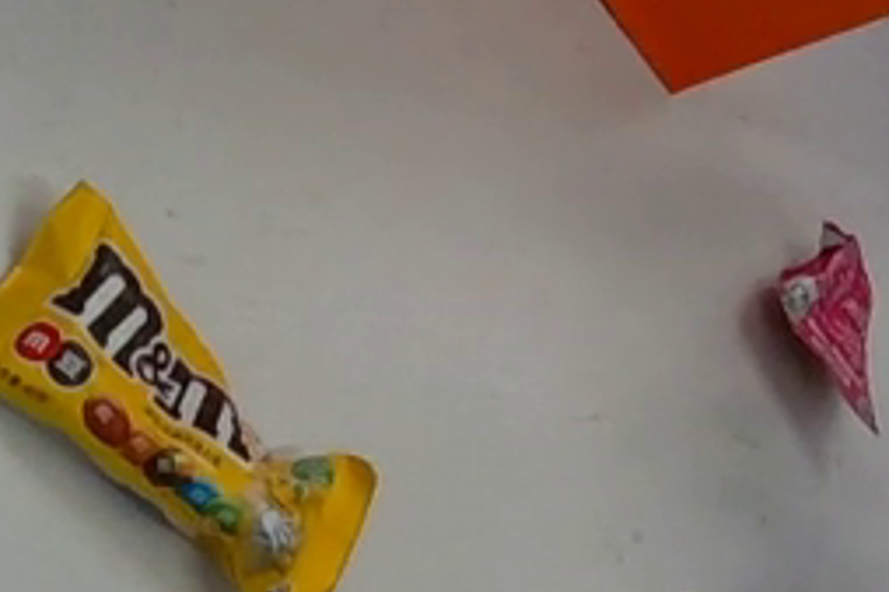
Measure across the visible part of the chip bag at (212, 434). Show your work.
Physical size ≈ 12.9 cm
Opposite edges: (10, 273), (352, 546)
Size in pixels = √((352 - 10)² + (546 - 273)²) = 438 px
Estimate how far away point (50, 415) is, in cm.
36.5
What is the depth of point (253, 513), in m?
0.385
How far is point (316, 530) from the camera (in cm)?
40.8
